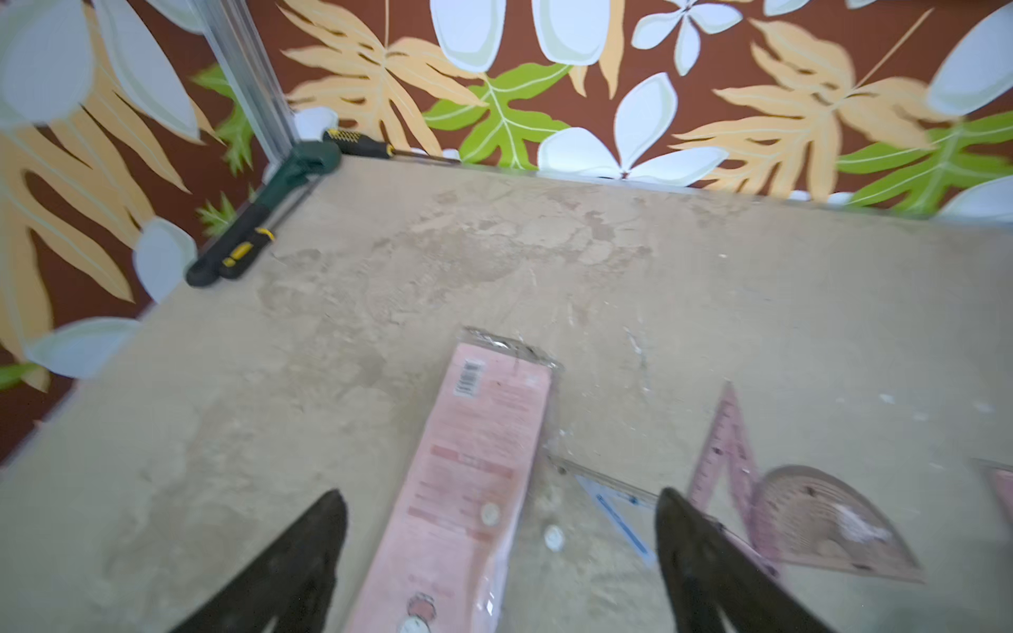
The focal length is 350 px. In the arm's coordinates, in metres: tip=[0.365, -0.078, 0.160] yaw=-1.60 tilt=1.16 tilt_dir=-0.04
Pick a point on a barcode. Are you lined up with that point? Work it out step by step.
Barcode: at (466, 387)
Where the gripper would land if lowered vertically: (494, 571)
Offset right in the picture ≈ -0.024 m
Offset up in the picture ≈ 0.109 m
Picture right, in the arm's axes = (cos(yaw), sin(yaw)) = (cos(-1.60), sin(-1.60)) = (-0.029, -1.000)
Picture up, in the arm's axes = (-sin(yaw), cos(yaw)) = (1.000, -0.029)
Move = offset right · picture right + offset up · picture up = -0.024 · (-0.029, -1.000) + 0.109 · (1.000, -0.029) = (0.110, 0.021) m
Target = tip + move = (0.365, -0.078) + (0.110, 0.021) = (0.475, -0.057) m
Length of the move = √(0.110² + 0.021²) = 0.112 m
Lined up (within 0.02 m)? 0.112 ≥ 0.02, so no
